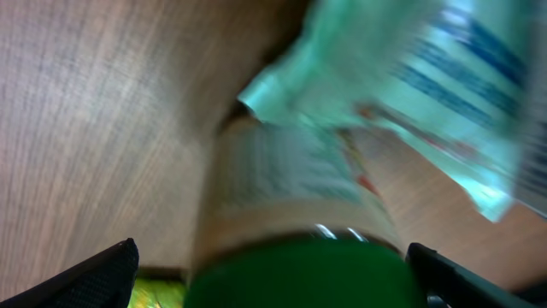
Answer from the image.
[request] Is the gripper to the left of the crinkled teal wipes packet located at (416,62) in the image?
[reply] yes
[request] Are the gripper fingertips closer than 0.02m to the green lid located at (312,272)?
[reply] no
